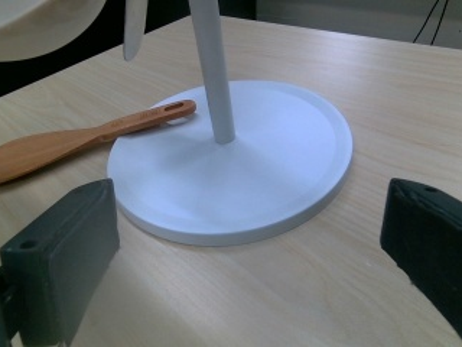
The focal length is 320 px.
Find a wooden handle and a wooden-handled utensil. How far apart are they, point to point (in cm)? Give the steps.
Wooden handle: at (140, 120), depth ≈ 29.8 cm
Wooden-handled utensil: at (28, 153), depth ≈ 30.4 cm
Gap across the image ≈ 11.6 cm
Depth gap = 30.4 - 29.8 = 0.6 cm
Total distance = √(gap across the image² + depth gap²) = √(11.6² + 0.6²) = 11.6 cm
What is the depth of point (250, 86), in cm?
33.9
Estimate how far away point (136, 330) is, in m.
0.172
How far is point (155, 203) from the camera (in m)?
0.228
